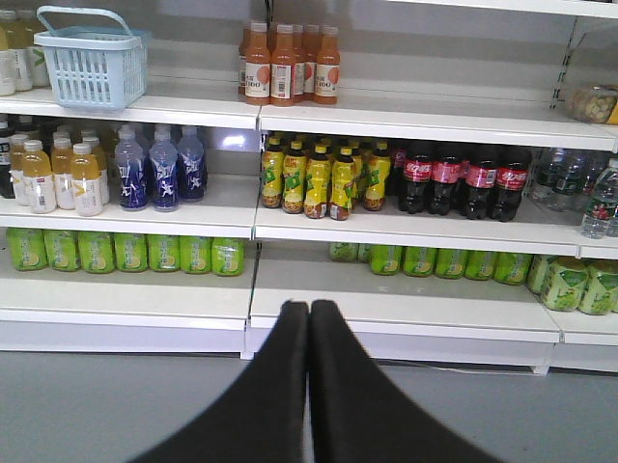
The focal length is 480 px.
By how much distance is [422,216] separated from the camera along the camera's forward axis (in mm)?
1278

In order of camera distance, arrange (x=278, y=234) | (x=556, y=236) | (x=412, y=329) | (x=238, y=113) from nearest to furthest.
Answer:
(x=238, y=113) < (x=278, y=234) < (x=412, y=329) < (x=556, y=236)

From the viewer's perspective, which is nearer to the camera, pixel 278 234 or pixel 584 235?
pixel 278 234

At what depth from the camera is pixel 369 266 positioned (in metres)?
1.478

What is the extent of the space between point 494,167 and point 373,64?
436 millimetres

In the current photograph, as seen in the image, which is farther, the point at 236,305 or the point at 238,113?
the point at 236,305

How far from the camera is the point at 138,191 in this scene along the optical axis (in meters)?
1.318

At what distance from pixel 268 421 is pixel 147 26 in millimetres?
1410

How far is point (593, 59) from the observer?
1.347m

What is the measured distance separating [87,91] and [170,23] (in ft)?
1.117

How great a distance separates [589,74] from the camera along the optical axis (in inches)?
53.63

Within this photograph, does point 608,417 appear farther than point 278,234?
Yes

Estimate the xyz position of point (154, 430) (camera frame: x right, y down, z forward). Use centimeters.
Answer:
(-36.8, 52.2, 117.4)

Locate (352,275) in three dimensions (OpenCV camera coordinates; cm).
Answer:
(14.1, 17.9, 145.2)

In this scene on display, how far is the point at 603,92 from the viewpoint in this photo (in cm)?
118.9

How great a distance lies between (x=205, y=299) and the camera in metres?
1.308

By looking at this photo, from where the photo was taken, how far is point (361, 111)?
3.783ft

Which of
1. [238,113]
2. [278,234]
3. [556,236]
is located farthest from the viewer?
[556,236]

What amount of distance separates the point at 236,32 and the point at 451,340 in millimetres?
1015

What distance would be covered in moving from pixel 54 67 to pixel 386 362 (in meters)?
1.103

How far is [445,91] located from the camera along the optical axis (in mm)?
1379

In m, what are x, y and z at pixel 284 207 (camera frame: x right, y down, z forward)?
(-0.059, -0.023, 1.254)

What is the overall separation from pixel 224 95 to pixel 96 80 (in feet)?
0.973
